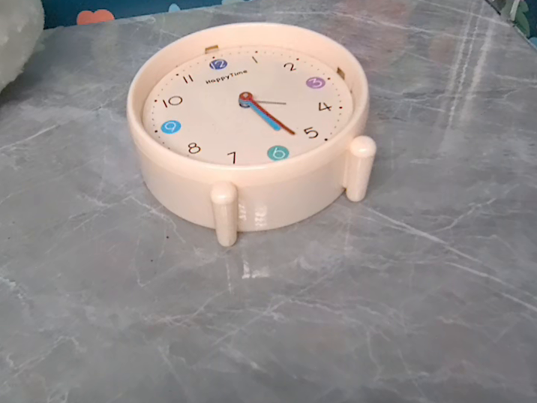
Does the beige clock at pixel (248, 125) measure less than 6.2 centimeters from side to side? True or false?
False.
Estimate how far from the lens the beige clock at pixel (248, 125) is. Use a full sentence.
In camera coordinates, the beige clock at pixel (248, 125) has a depth of 24.8 centimeters.
